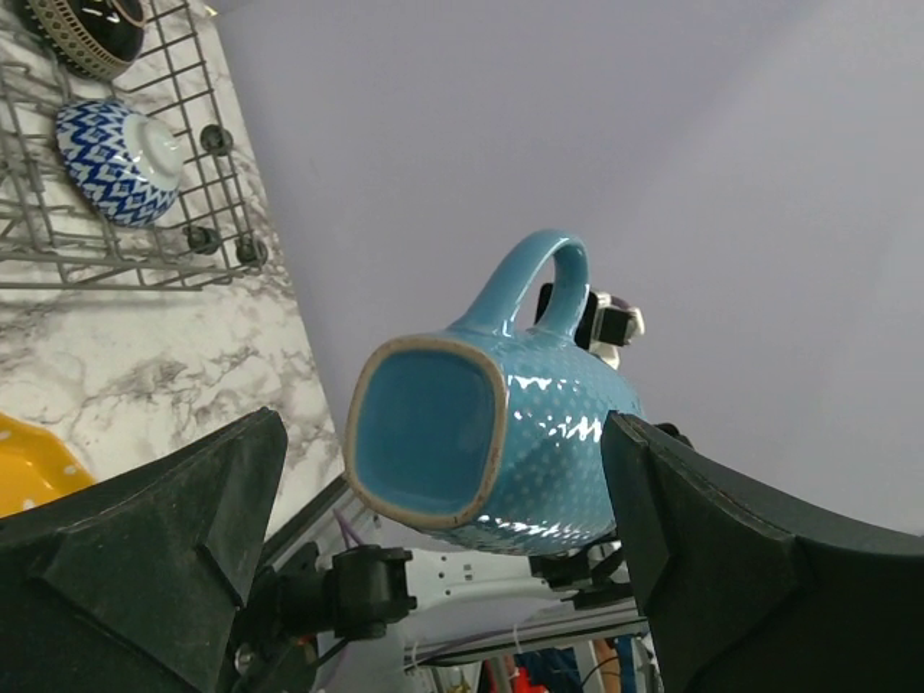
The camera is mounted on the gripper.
Checking: how far is the scalloped orange dotted plate @ (39, 469) from my camera right now?
A: 18.7 cm B: 63.4 cm C: 34.4 cm
C
how far ahead of the gripper tips is the dish rack @ (59, 244) along its axis
A: 27.1 cm B: 41.5 cm
A
I want to know the distance between the gripper fingertips and the blue mug @ (477, 419).
1.0 cm
